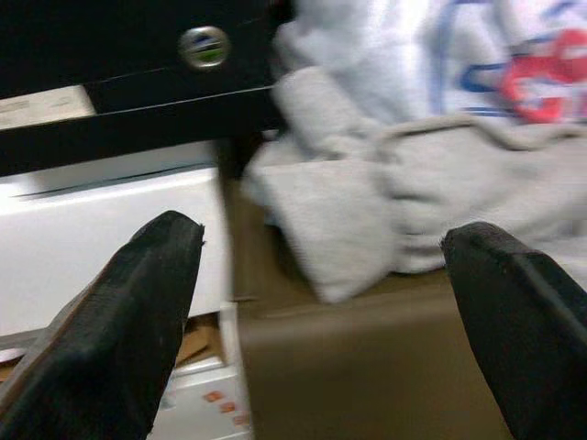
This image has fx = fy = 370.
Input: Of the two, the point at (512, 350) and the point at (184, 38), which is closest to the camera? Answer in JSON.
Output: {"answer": "point at (512, 350)"}
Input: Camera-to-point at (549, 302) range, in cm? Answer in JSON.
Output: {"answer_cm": 6.3}
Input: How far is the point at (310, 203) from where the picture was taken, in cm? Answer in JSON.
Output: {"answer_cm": 16.1}
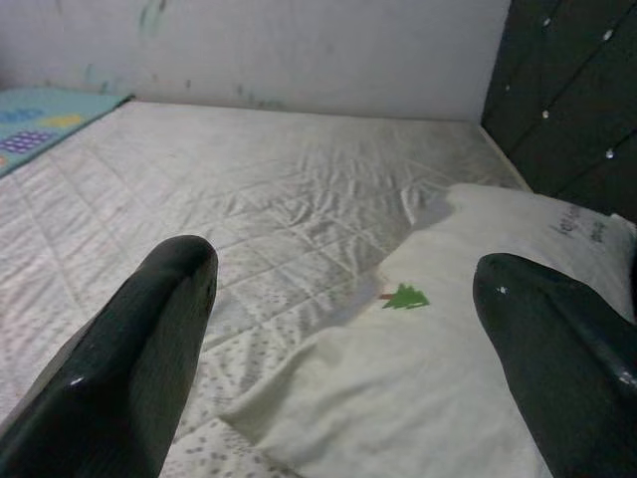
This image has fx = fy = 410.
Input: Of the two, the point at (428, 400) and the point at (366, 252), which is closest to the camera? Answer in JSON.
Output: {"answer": "point at (428, 400)"}
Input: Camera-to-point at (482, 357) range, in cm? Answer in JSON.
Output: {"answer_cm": 36.7}
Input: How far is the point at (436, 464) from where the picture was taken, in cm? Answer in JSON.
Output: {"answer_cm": 32.4}
